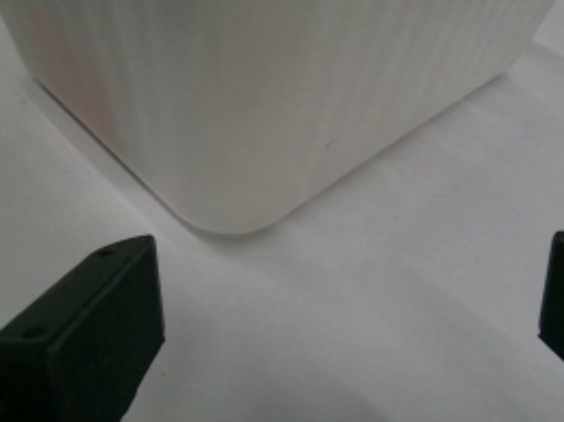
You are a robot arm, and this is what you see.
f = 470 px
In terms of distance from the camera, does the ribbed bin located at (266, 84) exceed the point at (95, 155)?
No
